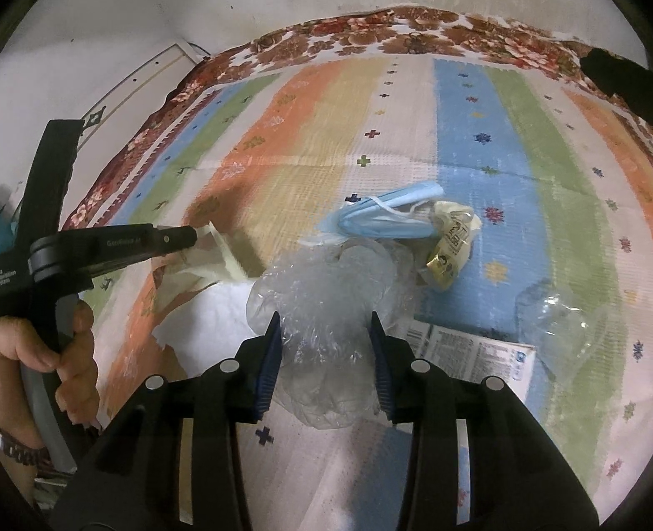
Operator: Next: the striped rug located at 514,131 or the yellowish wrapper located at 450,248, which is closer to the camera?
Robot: The yellowish wrapper.
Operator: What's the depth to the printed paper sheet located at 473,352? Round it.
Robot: Approximately 13 centimetres.
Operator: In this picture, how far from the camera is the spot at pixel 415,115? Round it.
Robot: Approximately 29 centimetres.
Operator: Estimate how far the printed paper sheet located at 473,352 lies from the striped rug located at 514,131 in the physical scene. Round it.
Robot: Approximately 30 centimetres.
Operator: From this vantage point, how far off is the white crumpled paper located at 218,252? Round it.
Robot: Approximately 20 centimetres.
